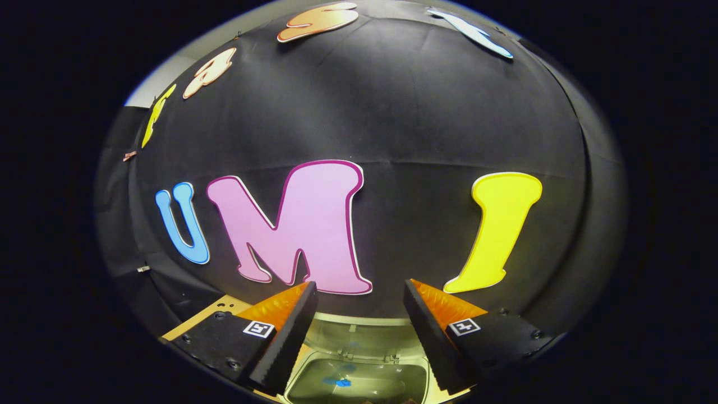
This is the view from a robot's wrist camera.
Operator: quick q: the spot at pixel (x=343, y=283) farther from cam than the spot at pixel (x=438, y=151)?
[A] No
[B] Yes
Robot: B
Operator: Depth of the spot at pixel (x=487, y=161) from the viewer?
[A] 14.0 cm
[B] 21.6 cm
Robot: B
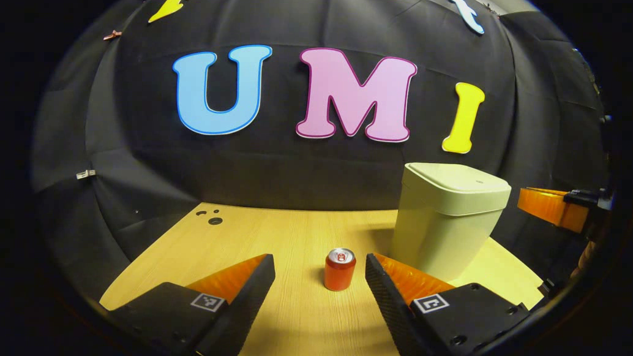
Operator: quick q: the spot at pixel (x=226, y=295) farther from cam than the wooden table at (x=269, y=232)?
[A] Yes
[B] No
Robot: B
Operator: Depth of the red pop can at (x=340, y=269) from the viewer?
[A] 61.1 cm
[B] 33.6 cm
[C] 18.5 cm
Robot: B
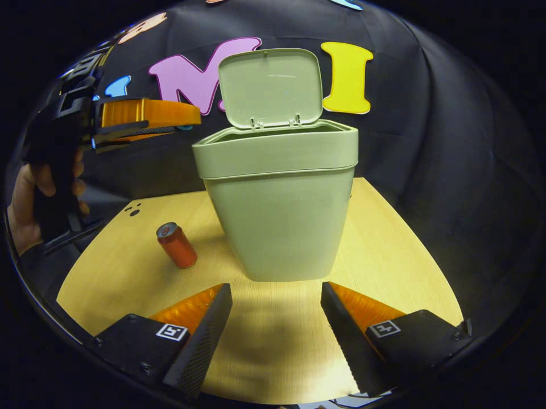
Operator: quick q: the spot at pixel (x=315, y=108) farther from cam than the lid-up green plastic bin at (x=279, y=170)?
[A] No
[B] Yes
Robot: B
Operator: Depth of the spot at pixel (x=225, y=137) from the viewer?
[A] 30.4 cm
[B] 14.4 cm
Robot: A
